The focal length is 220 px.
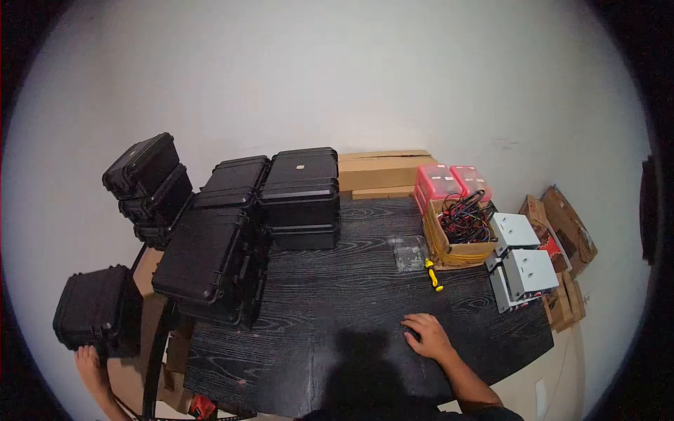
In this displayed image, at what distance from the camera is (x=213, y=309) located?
0.487 meters

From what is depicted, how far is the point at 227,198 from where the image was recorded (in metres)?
0.582

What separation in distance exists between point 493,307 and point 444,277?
20.6 centimetres

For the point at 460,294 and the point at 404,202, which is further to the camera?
the point at 404,202

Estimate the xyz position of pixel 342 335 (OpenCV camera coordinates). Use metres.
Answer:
(0.038, 0.340, 0.509)

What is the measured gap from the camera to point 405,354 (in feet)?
1.479

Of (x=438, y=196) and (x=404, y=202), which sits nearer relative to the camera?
(x=438, y=196)

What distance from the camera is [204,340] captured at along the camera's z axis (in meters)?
0.463

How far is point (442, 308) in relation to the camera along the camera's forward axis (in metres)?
0.521

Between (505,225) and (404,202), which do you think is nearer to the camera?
(505,225)

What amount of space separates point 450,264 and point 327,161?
507mm

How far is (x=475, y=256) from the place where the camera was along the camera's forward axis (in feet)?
1.818

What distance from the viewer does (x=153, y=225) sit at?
0.525 metres

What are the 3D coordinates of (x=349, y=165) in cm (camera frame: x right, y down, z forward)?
(10.8, -22.2, 106.1)

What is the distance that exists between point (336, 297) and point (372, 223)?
1.031 ft

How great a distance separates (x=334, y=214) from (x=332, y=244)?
119mm

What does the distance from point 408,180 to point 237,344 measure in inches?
40.66

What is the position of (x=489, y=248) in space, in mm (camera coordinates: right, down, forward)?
(508, 120, 534)

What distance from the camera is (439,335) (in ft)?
1.332

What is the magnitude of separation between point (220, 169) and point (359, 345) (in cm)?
72.1

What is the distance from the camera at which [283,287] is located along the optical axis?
616 millimetres
